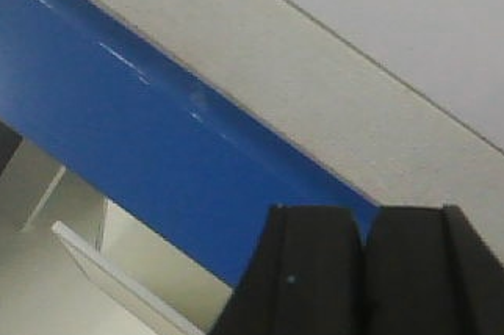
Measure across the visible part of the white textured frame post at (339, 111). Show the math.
Physical span ≈ 3.4 cm
Endpoints: (310, 154), (374, 62)
Span in the image = √((374 − 310)² + (154 − 62)²) = 112 px
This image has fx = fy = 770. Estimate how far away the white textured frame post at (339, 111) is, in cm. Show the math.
Distance = focal length × physical span ÷ span in the image = 770 × 3.4 ÷ 112 = 23.4 cm
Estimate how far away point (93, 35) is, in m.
0.24
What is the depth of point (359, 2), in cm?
21.2
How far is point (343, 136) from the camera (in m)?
0.23
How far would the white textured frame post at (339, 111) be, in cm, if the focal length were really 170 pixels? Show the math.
Distance = focal length × physical span ÷ span in the image = 170 × 3.4 ÷ 112 = 5.2 cm
